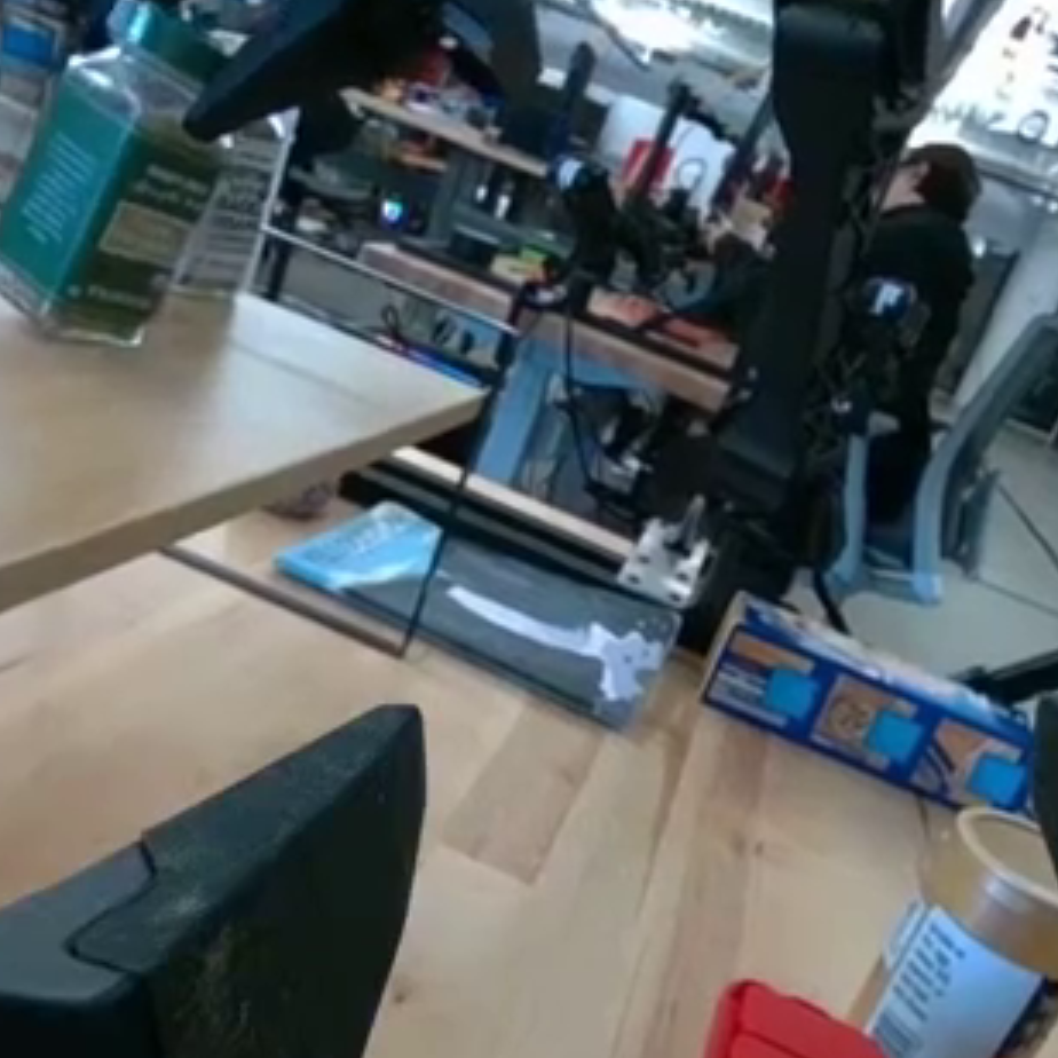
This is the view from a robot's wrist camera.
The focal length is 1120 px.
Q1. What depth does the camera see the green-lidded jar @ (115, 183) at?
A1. Looks like 35.1 cm.

